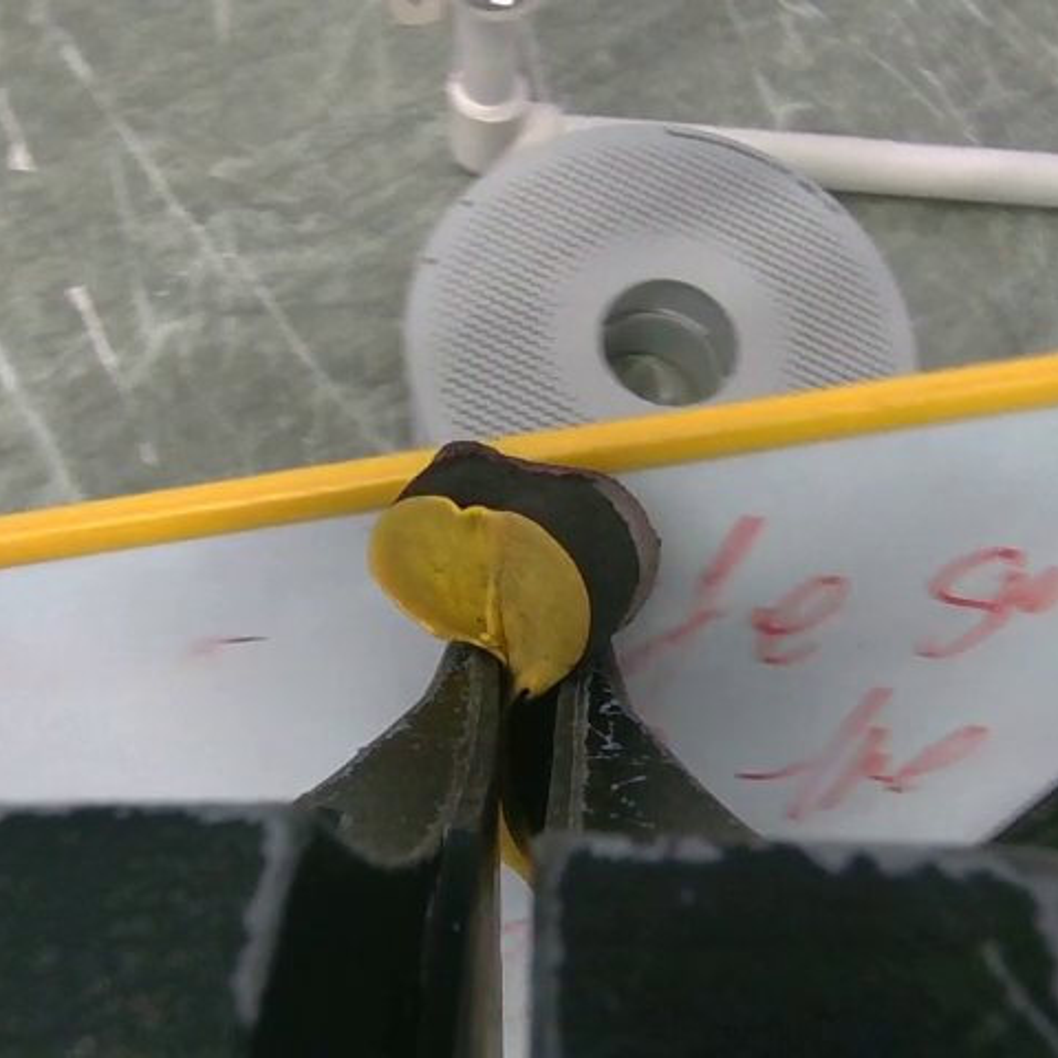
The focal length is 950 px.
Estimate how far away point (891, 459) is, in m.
0.14
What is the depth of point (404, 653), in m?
0.15
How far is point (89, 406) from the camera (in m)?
0.40
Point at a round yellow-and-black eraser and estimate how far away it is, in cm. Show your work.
Position in the image: (508, 569)
Endpoints: (426, 467), (611, 636)
Apparent size = sqrt((611 - 426)^2 + (636 - 467)^2) = 251 px
Actual size: about 3.2 cm
Distance = focal length * actual size / apparent size = 950 * 3.2 / 251 = 12.1 cm
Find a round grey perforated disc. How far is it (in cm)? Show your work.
Position in the image: (651, 331)
Endpoints: (407, 304), (865, 234)
Apparent size = sqrt((865 - 407)^2 + (304 - 234)^2) = 463 px
Actual size: about 18.9 cm
Distance = focal length * actual size / apparent size = 950 * 18.9 / 463 = 38.8 cm
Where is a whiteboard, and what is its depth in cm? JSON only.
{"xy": [1006, 640], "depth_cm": 17.3}
